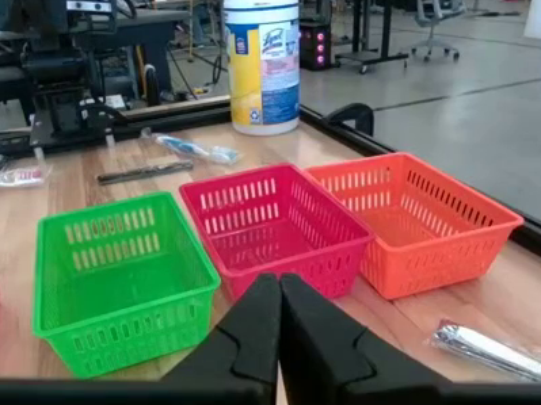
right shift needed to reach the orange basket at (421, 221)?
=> Yes
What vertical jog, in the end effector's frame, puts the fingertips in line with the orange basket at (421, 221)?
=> 0.096 meters down
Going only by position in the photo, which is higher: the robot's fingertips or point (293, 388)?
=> The robot's fingertips
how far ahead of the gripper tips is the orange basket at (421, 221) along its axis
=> 0.294 meters
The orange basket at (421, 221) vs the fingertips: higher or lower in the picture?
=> Higher
